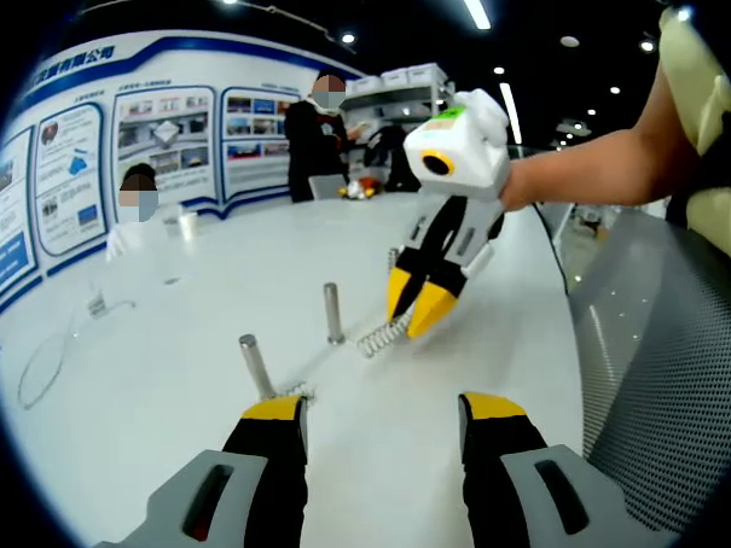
[request] How far away does the surface at <267, 172> sit from the point where this was shot?
[reply] Roughly 227.9 cm.
[request] Determine whether the surface at <178, 258> or the surface at <208, 353> is closer to the camera.
[reply] Going with the surface at <208, 353>.
[request] Which one is farther, camera-wise: the surface at <442, 484> or the surface at <522, 312>?
[reply] The surface at <522, 312> sits farther back.
[request] What's the depth of the surface at <219, 217> in this frame?
[reply] Approximately 200.5 cm.
[request] What's the as-the-crow-flies distance from the surface at <219, 217> to the surface at <267, 172>?
[reply] Just about 67.0 cm.
